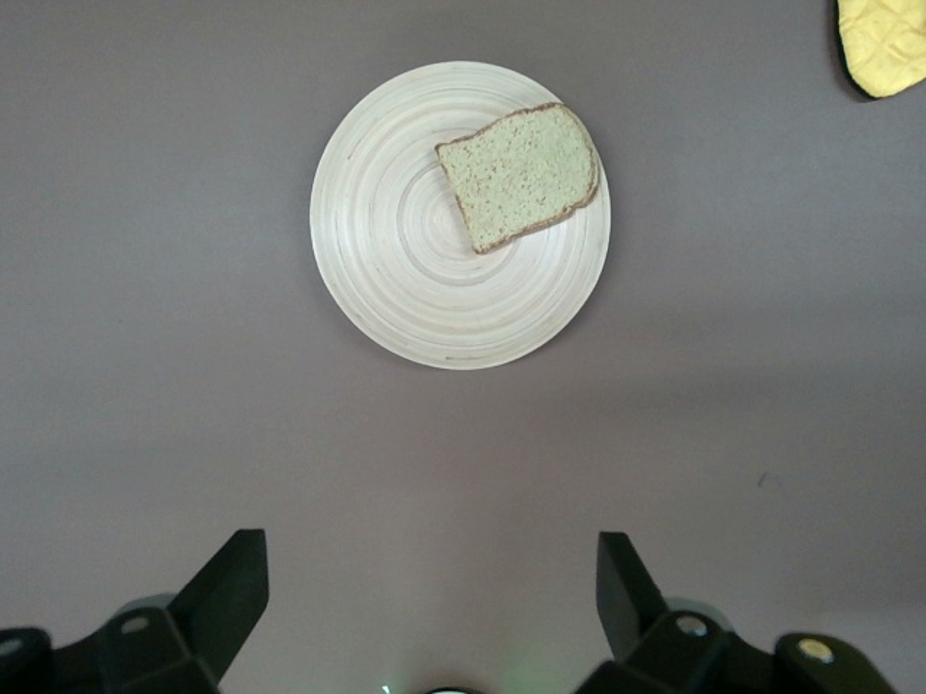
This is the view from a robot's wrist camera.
In terms of width, is the toast larger than 12 inches? Write 1 for yes and 0 for no. Answer: 0
Toward the toast at <518, 177>, how far does the plate at <407, 260> need to go in each camera direction: left/right, up/down, forward/back? Answer: Right: 4.5 inches, then up: 3.0 inches, then back: 1.8 inches
